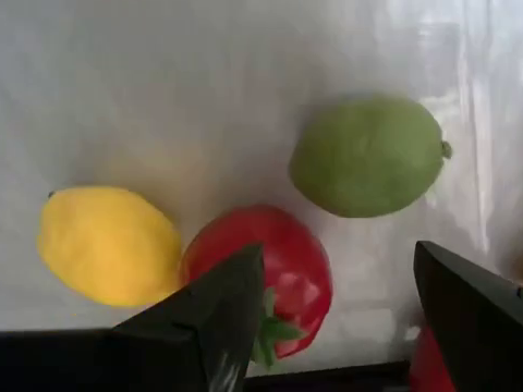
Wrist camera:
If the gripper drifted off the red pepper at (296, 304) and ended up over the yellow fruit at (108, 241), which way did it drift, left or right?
left
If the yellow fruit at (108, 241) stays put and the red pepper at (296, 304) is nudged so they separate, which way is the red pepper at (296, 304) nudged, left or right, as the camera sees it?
right
